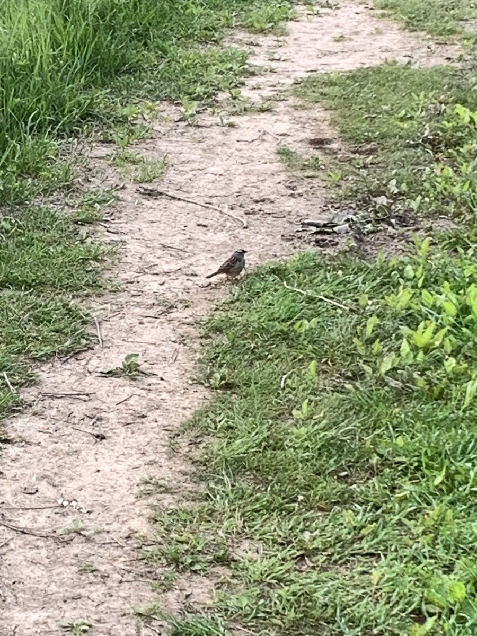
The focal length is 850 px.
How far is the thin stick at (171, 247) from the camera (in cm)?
395.7
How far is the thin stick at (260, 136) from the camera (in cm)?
517.2
